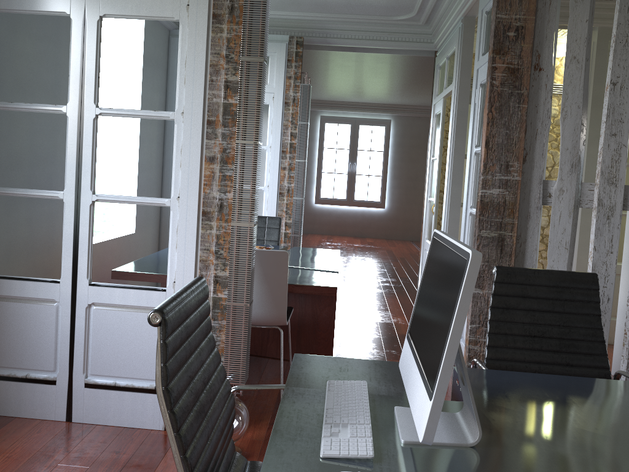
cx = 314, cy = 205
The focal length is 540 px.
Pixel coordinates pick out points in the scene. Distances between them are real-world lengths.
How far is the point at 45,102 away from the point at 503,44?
2236 mm

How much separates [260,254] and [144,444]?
1100mm

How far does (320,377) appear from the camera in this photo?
65.5 inches

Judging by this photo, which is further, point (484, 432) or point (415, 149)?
point (415, 149)

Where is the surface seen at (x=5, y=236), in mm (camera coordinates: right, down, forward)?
(-1583, 160, 2784)

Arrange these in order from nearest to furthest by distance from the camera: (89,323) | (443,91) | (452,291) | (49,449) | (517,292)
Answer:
1. (452,291)
2. (517,292)
3. (49,449)
4. (89,323)
5. (443,91)

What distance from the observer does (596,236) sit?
2528 mm

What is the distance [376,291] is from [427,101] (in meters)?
5.83

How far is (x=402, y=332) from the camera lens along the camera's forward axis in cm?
485

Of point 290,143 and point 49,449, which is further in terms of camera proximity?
point 290,143

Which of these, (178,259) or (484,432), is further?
(178,259)

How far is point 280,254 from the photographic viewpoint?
9.92 feet

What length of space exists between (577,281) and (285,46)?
4238 millimetres

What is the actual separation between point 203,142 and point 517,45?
5.05ft

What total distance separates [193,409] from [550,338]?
150 centimetres

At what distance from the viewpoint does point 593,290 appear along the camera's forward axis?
2211 millimetres

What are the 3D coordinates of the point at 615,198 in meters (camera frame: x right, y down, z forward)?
(1.39, -0.03, 2.51)

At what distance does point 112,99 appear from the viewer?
2.71m

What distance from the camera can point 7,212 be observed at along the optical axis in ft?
9.11

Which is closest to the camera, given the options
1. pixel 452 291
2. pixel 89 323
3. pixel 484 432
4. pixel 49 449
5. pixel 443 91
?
pixel 452 291

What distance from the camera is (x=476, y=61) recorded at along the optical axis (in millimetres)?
3933

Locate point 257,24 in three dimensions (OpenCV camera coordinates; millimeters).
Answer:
(-271, -866, 2598)

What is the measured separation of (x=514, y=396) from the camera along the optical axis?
1.62 m
